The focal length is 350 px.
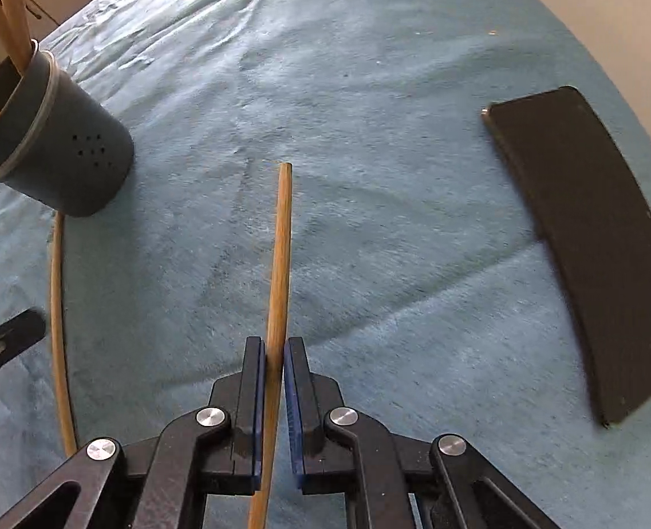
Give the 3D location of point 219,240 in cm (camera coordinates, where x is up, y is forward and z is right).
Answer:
(1.2, 16.9, -5.3)

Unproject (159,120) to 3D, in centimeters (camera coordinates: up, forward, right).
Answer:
(9.7, 20.0, -10.7)

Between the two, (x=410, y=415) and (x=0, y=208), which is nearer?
(x=410, y=415)

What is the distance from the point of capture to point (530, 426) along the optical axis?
0.397 feet

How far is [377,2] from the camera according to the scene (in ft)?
0.635

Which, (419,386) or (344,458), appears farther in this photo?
(419,386)

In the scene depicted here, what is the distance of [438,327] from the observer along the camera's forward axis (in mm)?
141

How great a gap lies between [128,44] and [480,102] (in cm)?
29.3

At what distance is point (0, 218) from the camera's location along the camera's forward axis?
0.719 feet

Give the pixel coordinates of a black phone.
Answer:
[589, 249]

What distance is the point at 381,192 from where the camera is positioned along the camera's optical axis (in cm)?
16.0

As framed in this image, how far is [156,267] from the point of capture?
6.77 inches

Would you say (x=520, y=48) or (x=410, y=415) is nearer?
(x=410, y=415)

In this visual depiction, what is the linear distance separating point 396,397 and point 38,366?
0.225 meters

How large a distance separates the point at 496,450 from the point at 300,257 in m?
0.124

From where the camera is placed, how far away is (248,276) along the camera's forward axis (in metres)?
0.162

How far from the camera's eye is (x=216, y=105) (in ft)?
0.634

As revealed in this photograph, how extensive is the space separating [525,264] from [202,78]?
22.0cm
